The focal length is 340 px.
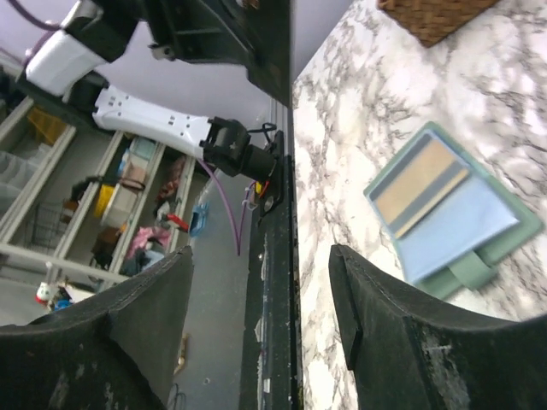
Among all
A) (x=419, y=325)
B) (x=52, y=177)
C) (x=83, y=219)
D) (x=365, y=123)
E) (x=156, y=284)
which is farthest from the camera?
(x=52, y=177)

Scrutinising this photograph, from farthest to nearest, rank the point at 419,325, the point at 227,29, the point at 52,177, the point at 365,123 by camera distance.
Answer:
the point at 52,177 > the point at 365,123 > the point at 227,29 > the point at 419,325

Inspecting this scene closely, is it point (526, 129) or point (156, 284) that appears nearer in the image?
point (156, 284)

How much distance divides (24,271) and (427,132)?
258.9 centimetres

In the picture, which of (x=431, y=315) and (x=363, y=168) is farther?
(x=363, y=168)

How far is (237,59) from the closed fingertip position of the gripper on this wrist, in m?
0.166

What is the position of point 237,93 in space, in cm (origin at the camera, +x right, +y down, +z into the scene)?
(-10.1, -29.5, 86.5)

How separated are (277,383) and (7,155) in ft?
8.349

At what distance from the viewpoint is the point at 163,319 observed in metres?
0.109

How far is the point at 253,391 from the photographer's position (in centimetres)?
45.1

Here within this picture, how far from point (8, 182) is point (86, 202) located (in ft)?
1.485

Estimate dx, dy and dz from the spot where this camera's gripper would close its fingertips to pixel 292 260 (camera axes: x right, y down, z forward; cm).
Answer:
(3.1, 6.0, 35.6)

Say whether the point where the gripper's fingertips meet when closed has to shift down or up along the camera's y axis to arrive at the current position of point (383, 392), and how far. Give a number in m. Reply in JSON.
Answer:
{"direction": "down", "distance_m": 0.028}

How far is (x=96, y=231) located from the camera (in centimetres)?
236.5

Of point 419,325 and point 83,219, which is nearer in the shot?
point 419,325

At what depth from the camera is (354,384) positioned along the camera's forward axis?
310mm

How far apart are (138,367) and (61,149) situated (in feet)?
8.977

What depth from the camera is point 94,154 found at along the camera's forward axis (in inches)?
103.34

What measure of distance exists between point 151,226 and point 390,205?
236.4 centimetres

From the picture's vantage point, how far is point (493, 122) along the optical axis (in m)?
0.282

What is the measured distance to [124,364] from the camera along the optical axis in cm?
8.3

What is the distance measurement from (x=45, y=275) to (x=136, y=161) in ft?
3.311

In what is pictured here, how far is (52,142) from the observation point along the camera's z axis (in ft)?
7.787

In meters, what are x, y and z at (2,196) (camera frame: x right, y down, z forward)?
(-1.692, -0.071, 2.042)

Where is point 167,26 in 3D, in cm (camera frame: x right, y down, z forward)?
(-9.0, -15.0, 27.6)

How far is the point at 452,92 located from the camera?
33.4 cm

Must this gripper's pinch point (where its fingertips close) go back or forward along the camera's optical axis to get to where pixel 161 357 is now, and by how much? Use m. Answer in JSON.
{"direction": "back", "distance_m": 0.042}
